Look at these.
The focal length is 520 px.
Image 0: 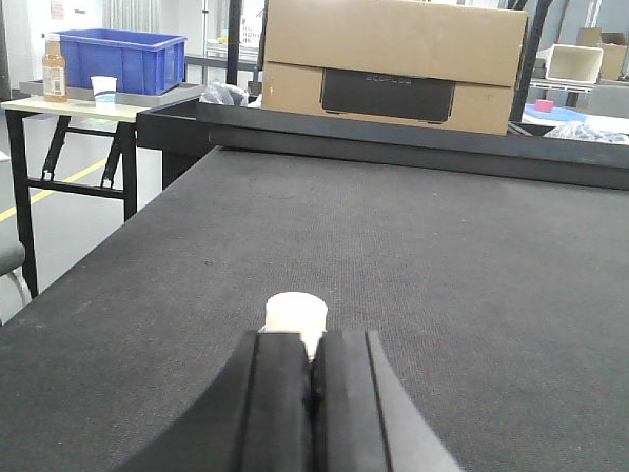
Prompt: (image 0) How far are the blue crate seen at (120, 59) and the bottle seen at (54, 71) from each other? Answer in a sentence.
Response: The direct distance between the blue crate seen at (120, 59) and the bottle seen at (54, 71) works out to 8.3 in.

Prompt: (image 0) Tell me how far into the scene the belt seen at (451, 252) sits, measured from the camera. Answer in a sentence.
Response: The distance from the camera to the belt seen at (451, 252) comes out to 23.4 in.

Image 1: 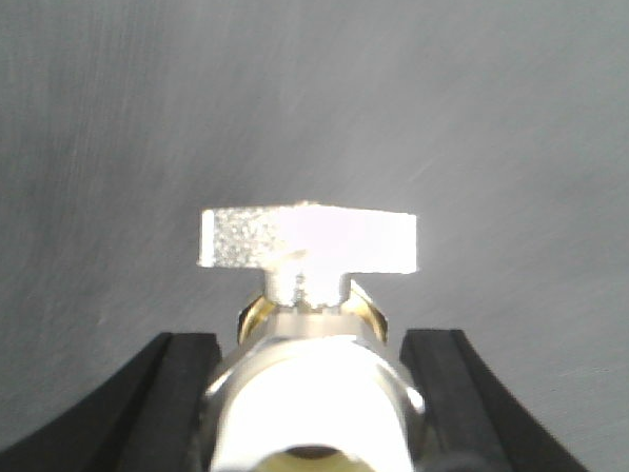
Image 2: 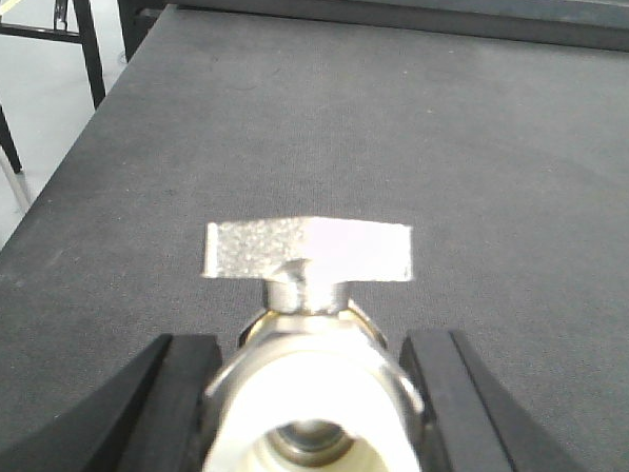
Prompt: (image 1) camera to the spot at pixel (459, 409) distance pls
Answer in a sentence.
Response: Relative to the camera, the spot at pixel (459, 409) sits at a depth of 3.5 in.

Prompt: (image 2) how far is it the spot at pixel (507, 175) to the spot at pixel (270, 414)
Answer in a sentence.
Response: The spot at pixel (507, 175) and the spot at pixel (270, 414) sit about 22.6 in from each other.

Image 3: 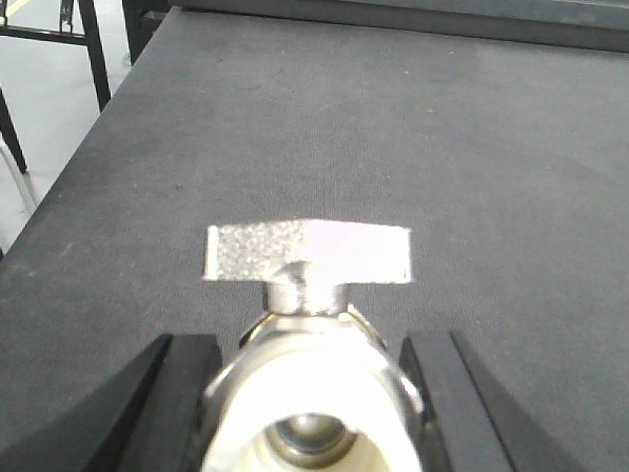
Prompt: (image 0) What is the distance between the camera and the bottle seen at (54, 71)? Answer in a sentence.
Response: Relative to the camera, the bottle seen at (54, 71) sits at a depth of 62.7 in.

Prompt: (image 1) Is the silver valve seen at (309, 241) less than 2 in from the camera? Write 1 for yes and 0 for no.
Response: 0

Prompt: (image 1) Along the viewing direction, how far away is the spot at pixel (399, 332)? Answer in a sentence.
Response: By my estimate, the spot at pixel (399, 332) is 9.6 in from the camera.

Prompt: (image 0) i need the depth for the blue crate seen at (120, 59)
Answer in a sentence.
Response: The camera sees the blue crate seen at (120, 59) at a depth of 62.6 in.

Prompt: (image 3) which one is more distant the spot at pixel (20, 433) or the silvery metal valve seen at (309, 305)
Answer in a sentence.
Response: Out of the spot at pixel (20, 433) and the silvery metal valve seen at (309, 305), the one further from the camera is the spot at pixel (20, 433).

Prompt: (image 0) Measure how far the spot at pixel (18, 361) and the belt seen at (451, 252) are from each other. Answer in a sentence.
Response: The real-world distance between the spot at pixel (18, 361) and the belt seen at (451, 252) is approximately 17.1 in.

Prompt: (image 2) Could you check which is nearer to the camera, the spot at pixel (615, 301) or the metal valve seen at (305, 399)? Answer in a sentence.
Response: Looking at the spot at pixel (615, 301) and the metal valve seen at (305, 399), the camera sits closer to the metal valve seen at (305, 399).

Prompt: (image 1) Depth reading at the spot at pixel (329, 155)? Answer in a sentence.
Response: The picture puts the spot at pixel (329, 155) at a depth of 10.7 in.

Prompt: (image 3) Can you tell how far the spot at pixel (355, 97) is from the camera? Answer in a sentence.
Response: The distance from the camera to the spot at pixel (355, 97) is 28.2 in.

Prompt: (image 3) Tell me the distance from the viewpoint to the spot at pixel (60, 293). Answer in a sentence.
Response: From where the picture was taken, the spot at pixel (60, 293) is about 16.5 in away.

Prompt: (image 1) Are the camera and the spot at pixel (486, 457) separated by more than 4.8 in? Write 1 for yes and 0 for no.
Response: 0

